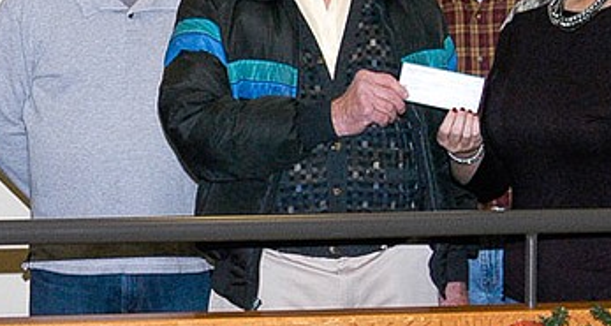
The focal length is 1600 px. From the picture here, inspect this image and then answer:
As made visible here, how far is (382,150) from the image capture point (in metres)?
3.30

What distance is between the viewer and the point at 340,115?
10.3 ft

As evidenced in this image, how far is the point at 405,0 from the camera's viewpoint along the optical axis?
11.4 feet

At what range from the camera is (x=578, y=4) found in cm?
346

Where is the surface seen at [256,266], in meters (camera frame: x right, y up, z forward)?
(-0.10, -0.21, 3.30)

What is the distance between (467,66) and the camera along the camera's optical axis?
4030mm

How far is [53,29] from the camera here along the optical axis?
402 cm

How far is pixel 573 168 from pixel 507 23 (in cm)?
44

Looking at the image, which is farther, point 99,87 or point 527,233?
point 99,87

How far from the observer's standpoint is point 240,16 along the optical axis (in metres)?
3.30

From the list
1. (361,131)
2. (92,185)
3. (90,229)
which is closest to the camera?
(90,229)

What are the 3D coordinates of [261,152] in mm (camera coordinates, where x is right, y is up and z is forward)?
(-87, 21, 3147)

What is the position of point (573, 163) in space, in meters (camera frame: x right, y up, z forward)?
(0.55, 0.00, 3.32)

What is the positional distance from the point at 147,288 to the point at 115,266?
0.31 ft

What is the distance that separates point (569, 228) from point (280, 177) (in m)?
0.70

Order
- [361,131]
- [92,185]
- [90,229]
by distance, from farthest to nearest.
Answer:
[92,185] → [361,131] → [90,229]

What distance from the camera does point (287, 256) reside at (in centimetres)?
328

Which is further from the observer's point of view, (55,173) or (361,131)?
(55,173)

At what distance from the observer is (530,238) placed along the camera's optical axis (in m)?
2.80

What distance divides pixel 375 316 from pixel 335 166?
58 cm

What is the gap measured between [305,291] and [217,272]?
197 mm

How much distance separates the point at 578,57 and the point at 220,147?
2.56 ft
